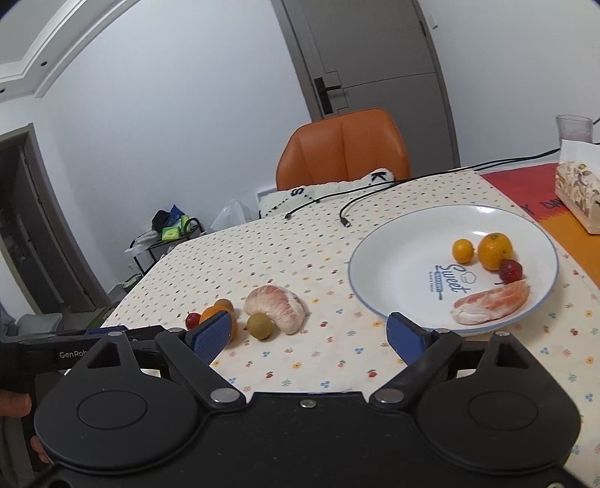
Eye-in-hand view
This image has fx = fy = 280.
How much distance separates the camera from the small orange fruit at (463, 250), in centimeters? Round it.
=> About 26 centimeters from the camera.
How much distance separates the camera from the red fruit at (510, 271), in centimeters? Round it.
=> About 20 centimeters from the camera.
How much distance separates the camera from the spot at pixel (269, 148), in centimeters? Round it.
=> About 172 centimeters from the camera.
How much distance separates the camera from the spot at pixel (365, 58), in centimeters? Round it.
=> About 138 centimeters from the camera.
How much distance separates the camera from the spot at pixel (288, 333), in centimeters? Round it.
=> About 27 centimeters from the camera.
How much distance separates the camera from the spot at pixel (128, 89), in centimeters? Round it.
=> About 154 centimeters from the camera.
